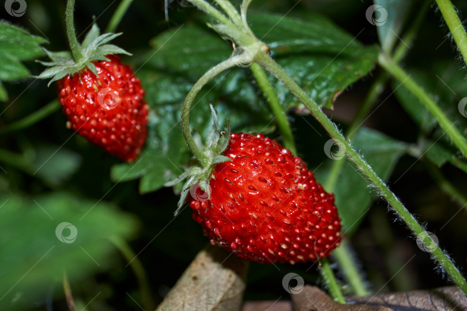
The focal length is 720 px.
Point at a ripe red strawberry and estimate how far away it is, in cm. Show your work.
Pixel: (267, 205)
Edges: (211, 174), (337, 245)
Apparent span = sqrt((337 - 211)^2 + (245 - 174)^2) = 145 px
True span ≈ 1.6 cm
Distance = focal length * true span / apparent span = 720 * 1.6 / 145 = 7.9 cm
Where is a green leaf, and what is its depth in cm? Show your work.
Pixel: (235, 87)
Edges: (110, 173), (373, 46)
Apparent span = sqrt((373 - 110)^2 + (173 - 46)^2) = 292 px
True span ≈ 4.1 cm
Distance = focal length * true span / apparent span = 720 * 4.1 / 292 = 10.1 cm
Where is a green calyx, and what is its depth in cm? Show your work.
Pixel: (206, 169)
Edges: (176, 214), (227, 121)
Apparent span = sqrt((227 - 176)^2 + (214 - 121)^2) = 106 px
True span ≈ 1.2 cm
Distance = focal length * true span / apparent span = 720 * 1.2 / 106 = 8.2 cm
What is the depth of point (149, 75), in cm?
10.4
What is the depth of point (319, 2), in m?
0.138
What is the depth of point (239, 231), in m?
0.080
